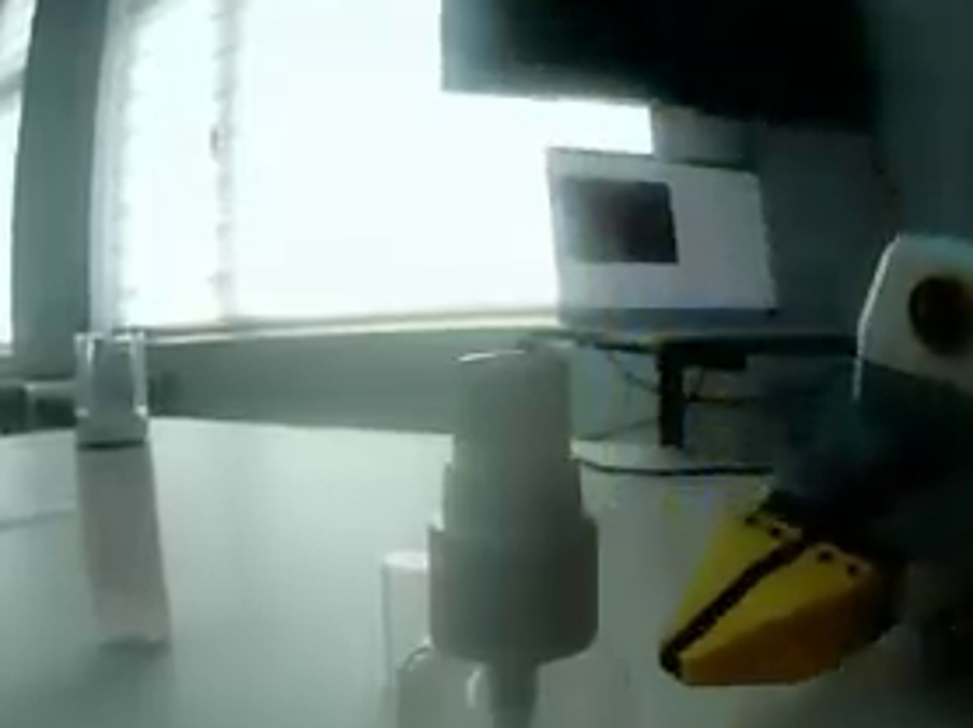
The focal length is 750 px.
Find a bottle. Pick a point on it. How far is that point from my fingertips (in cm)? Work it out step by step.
Where the fingertips would meet: at (457, 723), depth ≈ 12.4 cm
Bottle: at (509, 705), depth ≈ 8.8 cm
Forward = object depth - fingertip depth = 8.8 - 12.4 = -3.6 cm
Right of the fingertips ≈ 0.7 cm
Down from the fingertips ≈ -1.7 cm
Distance = sqrt(forward^2 + right^2 + down^2) = sqrt((-3.6)^2 + 0.7^2 + (-1.7)^2) = 4.0 cm
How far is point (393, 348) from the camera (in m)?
1.607
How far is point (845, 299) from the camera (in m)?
1.024
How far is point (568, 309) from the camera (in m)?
0.930
